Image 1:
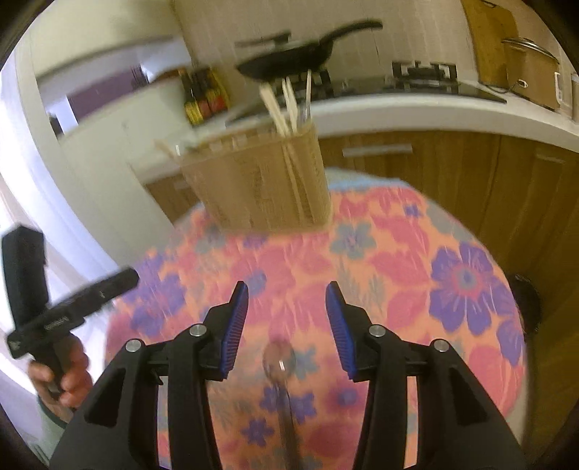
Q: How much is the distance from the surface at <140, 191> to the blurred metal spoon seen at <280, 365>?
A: The distance is about 0.70 meters.
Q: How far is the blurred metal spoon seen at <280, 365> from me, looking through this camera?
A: Close to 0.19 meters.
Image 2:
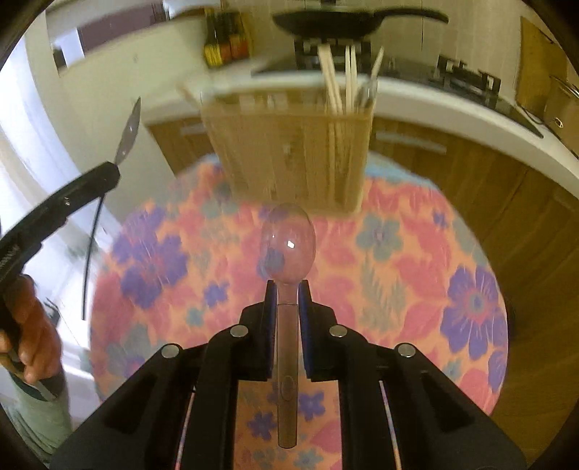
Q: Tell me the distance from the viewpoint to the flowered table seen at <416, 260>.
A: About 0.23 meters from the camera.
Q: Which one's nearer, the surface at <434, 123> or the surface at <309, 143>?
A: The surface at <309, 143> is in front.
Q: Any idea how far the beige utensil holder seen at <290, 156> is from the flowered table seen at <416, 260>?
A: Around 0.19 meters.
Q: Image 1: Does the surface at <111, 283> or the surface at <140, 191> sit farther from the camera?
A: The surface at <140, 191>.
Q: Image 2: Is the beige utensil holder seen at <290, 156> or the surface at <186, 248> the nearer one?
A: That would be the beige utensil holder seen at <290, 156>.
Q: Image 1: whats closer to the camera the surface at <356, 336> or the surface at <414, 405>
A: The nearer one is the surface at <356, 336>.
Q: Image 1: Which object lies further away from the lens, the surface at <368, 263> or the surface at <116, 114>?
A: The surface at <116, 114>, I'd say.
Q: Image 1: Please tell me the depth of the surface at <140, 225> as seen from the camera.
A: Roughly 0.62 meters.
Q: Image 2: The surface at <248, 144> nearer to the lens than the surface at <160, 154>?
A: Yes
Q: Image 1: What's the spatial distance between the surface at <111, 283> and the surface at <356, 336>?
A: It comes to 0.19 meters.
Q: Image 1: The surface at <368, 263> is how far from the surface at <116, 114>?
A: Around 0.81 meters, point to point.
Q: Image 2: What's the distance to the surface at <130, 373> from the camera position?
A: Estimated at 0.19 meters.
